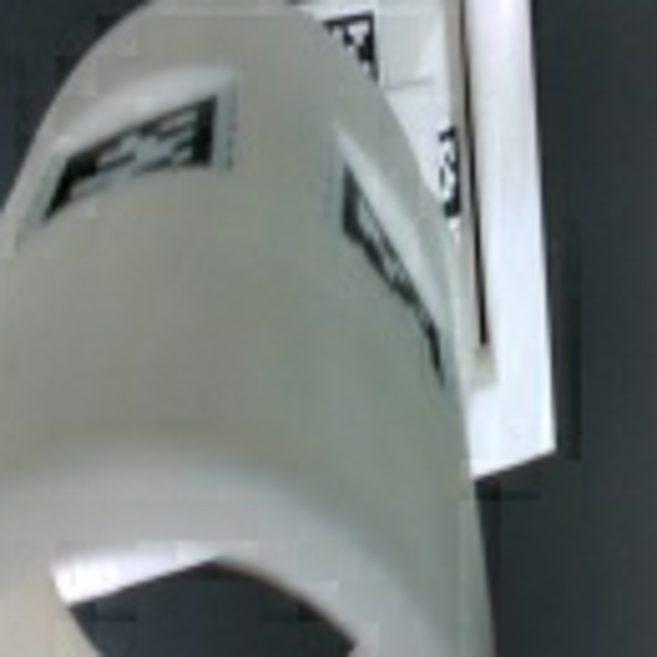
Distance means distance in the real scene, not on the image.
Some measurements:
Measured point to point, the point at (x=437, y=37) and the point at (x=118, y=366) are 24 cm apart.
Of the two, the point at (x=118, y=366) and the point at (x=518, y=502), the one nearest the camera is the point at (x=118, y=366).
Comparing the point at (x=138, y=240) and the point at (x=437, y=37), the smaller distance from the camera belongs to the point at (x=138, y=240).
The depth at the point at (x=512, y=427) is 30 cm.
From the look of it, the point at (x=487, y=32) is 28 cm from the camera.
Seen from the camera, the point at (x=548, y=533) lies at a depth of 34 cm.
The vector from the point at (x=512, y=427) to the point at (x=518, y=502) has a length of 4 cm.
